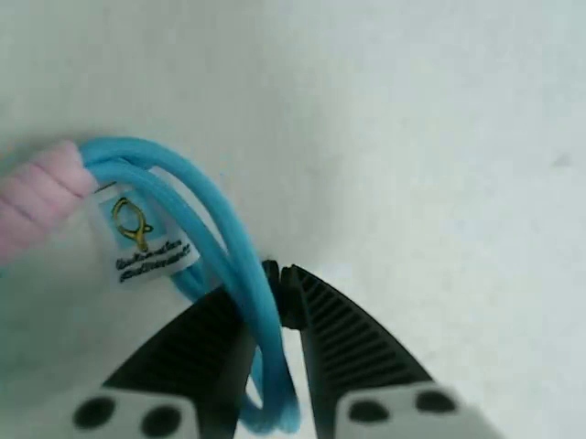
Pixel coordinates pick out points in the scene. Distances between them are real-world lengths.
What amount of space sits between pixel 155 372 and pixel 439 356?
0.125 metres

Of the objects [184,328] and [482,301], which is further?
[482,301]

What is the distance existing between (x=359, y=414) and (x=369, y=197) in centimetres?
9.8

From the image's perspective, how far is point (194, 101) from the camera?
0.143 meters

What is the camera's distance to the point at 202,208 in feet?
0.486

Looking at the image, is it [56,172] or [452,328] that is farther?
[452,328]

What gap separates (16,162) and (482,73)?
171mm

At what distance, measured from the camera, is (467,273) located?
17.4cm

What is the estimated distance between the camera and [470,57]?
0.161 m

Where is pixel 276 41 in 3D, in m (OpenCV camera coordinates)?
(-0.009, -0.063, 0.145)

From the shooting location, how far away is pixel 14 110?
134 millimetres

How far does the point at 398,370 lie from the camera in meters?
0.091

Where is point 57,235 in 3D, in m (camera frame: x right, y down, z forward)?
(-0.084, 0.005, 0.142)

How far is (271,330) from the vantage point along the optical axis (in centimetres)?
11.7

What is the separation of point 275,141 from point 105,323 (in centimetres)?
9.0

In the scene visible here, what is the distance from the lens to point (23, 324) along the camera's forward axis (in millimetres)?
145
